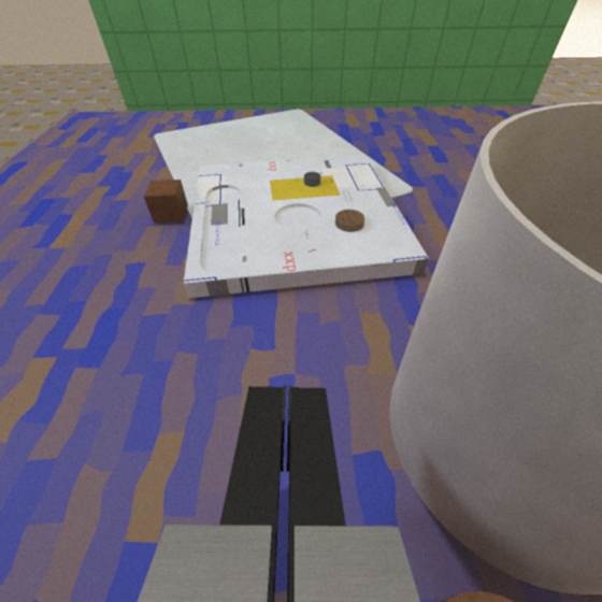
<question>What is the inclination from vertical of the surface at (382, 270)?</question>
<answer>About 0°.</answer>
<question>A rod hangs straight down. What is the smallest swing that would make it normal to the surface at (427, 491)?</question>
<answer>About 89°.</answer>
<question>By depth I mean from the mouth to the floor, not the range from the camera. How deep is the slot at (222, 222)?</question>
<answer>About 0.3 centimetres.</answer>
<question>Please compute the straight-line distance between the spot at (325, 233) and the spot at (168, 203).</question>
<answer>About 13.9 centimetres.</answer>
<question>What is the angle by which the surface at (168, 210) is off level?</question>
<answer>About 90°.</answer>
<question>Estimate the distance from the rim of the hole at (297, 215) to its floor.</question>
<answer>About 0.3 centimetres.</answer>
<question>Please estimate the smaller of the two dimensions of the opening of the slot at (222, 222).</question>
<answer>About 3.1 centimetres.</answer>
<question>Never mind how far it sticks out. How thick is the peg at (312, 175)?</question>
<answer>About 1.6 centimetres.</answer>
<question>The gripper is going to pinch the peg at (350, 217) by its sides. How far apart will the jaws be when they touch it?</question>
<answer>About 2.4 centimetres.</answer>
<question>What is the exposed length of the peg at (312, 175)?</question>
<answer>About 0.7 centimetres.</answer>
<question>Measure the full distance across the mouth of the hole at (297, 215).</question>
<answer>About 3.9 centimetres.</answer>
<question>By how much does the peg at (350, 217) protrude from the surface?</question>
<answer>About 0.6 centimetres.</answer>
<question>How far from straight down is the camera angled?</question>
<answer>About 43°.</answer>
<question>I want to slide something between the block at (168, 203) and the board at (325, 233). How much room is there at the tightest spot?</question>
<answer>About 1.1 centimetres.</answer>
